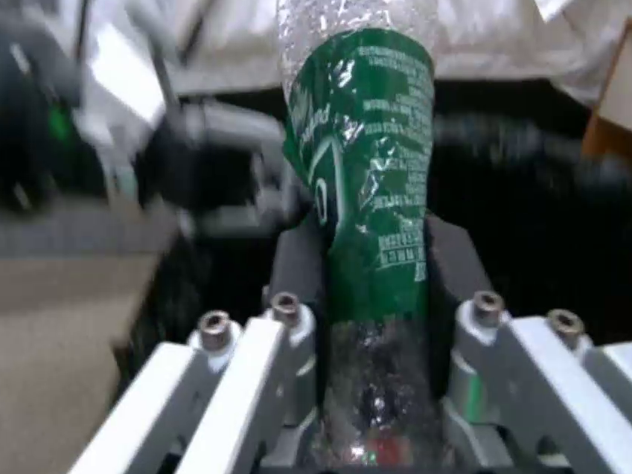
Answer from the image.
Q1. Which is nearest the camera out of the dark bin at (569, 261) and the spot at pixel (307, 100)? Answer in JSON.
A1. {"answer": "spot at pixel (307, 100)"}

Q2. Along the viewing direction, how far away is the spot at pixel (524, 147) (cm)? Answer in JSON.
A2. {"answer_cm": 18.5}

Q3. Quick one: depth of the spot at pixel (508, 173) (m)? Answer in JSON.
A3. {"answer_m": 0.188}

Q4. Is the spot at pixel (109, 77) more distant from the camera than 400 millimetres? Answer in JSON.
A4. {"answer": false}

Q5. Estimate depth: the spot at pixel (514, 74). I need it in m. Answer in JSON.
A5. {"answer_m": 0.768}

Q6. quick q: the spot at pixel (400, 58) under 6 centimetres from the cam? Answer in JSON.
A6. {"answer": false}

